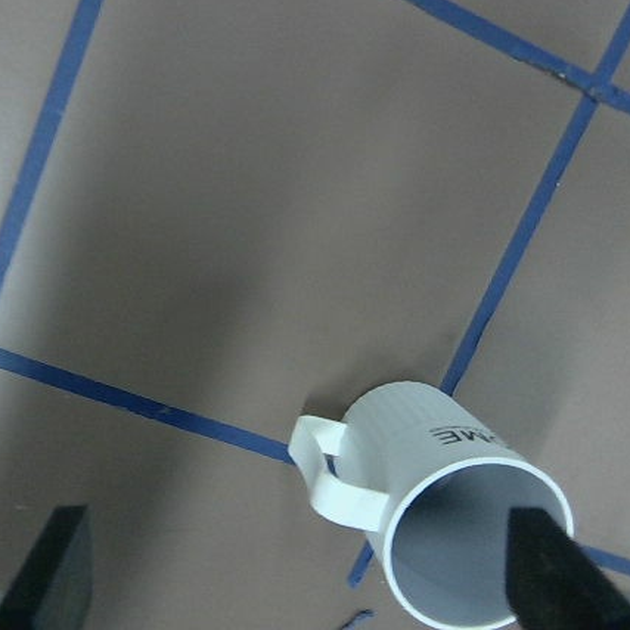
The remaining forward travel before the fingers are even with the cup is 4.5 inches.
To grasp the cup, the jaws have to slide right.
